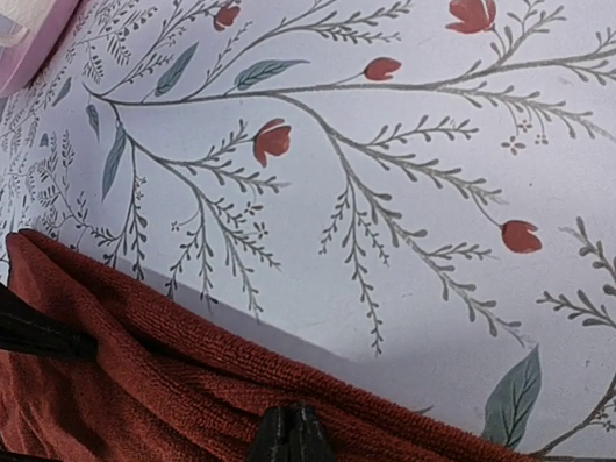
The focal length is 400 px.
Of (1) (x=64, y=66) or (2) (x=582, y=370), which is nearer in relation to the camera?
(2) (x=582, y=370)

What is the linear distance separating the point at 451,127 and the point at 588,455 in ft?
0.282

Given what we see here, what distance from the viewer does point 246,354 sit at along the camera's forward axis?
0.352 feet

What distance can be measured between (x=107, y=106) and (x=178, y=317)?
138 millimetres

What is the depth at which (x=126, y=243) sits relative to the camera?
15.7 cm

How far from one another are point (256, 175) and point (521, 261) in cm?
8.2

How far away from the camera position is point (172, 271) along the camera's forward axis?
138mm

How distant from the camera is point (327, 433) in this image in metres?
0.090

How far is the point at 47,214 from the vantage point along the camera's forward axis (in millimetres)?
213

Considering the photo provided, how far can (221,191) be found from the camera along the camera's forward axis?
0.132 metres

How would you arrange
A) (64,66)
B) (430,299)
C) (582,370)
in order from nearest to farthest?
(582,370), (430,299), (64,66)

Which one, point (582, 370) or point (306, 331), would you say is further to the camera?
point (306, 331)

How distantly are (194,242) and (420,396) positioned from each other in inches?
3.51

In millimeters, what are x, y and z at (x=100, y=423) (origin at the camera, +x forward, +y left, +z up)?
(131, 82, -78)

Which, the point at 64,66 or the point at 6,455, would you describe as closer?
the point at 6,455

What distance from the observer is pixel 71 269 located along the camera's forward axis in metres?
0.164

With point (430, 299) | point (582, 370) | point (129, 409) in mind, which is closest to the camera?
point (582, 370)

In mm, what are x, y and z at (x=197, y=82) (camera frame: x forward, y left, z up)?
(152, 46, 62)

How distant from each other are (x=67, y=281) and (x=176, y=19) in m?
0.140

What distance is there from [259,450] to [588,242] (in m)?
0.083

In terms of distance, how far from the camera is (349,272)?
0.103m

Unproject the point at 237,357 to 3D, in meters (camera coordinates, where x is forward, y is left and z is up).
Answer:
(0.108, 0.020, -0.036)

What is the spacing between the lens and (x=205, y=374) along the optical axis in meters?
0.112
